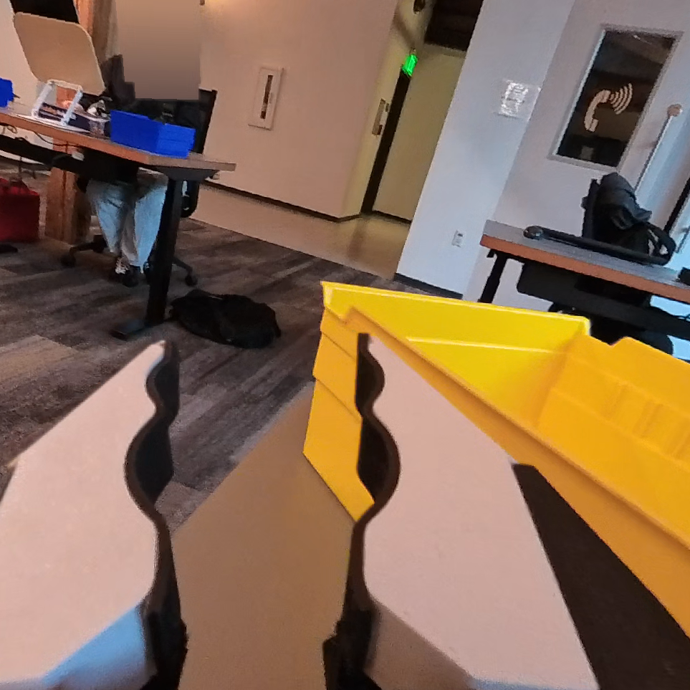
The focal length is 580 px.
**Question:** Estimate the real-world distance between the surface at (160, 251) and the surface at (664, 83). Answer in a sentence.
**Answer:** Taking depth into account, the surface at (160, 251) and the surface at (664, 83) are 3.49 metres apart.

**Question:** What's the 3D distance the surface at (216, 385) to the surface at (352, 521)? Answer in a sentence.
**Answer:** The estimated distance from the surface at (352, 521) to the surface at (216, 385) is 1.84 metres.

**Question:** depth from camera for the surface at (216, 385)
Answer in a sentence.
**Answer:** The camera sees the surface at (216, 385) at a depth of 2.06 metres.

**Question:** Is the surface at (160, 251) farther from the camera than the surface at (664, 83)? Write 1 for yes and 0 for no.
**Answer:** 0

**Question:** What is the depth value of the surface at (66, 638)? Answer in a sentence.
**Answer:** The camera sees the surface at (66, 638) at a depth of 0.06 metres.

**Question:** The surface at (352, 521) and the surface at (672, 285): which is further from the camera? Answer in a sentence.
**Answer:** Depth comparison of the surface at (352, 521) and the surface at (672, 285): the farther is the surface at (672, 285).

**Question:** Could you estimate how far the surface at (141, 595) is from the camera? Answer in a sentence.
**Answer:** In camera coordinates, the surface at (141, 595) has a depth of 0.07 metres.

**Question:** From the surface at (141, 595), how far is the surface at (66, 638)? Answer in a sentence.
**Answer:** The surface at (66, 638) lies at a distance from the surface at (141, 595) of about 0.01 metres.

